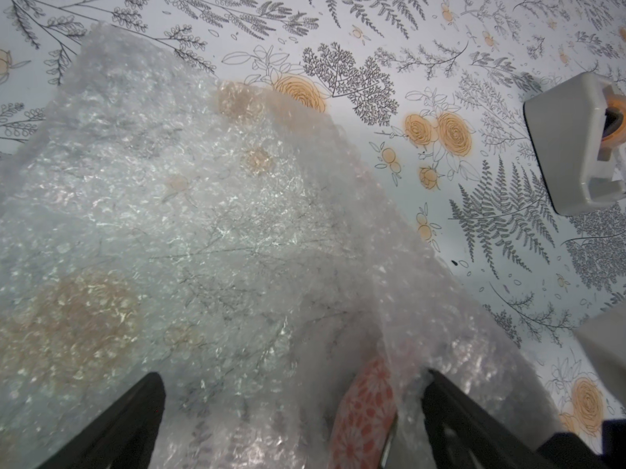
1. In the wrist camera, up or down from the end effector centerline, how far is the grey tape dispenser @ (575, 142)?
4.9 cm up
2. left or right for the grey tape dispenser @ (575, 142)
Right
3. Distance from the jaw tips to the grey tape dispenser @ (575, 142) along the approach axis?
18.5 cm
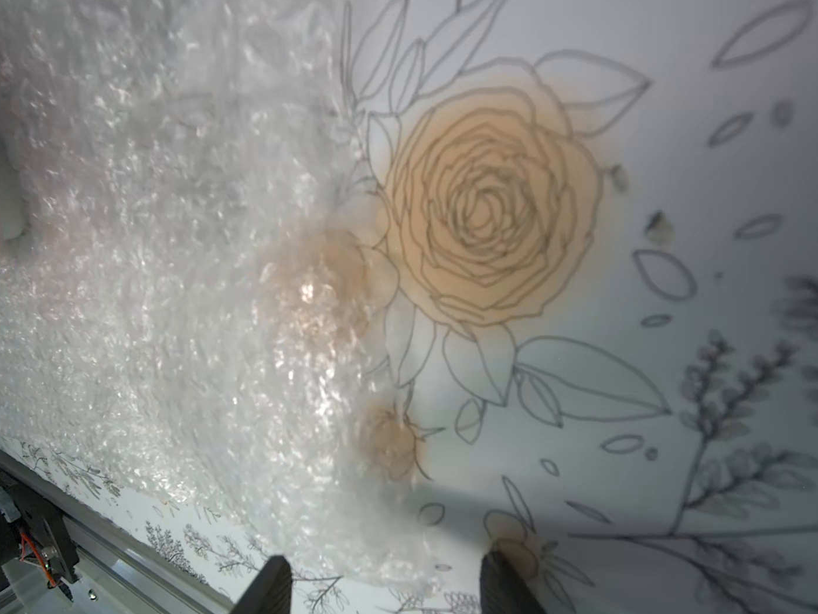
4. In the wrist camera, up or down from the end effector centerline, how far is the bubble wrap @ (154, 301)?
4.2 cm up
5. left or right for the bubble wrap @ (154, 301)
Left
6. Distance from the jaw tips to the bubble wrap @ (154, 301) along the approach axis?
6.4 cm
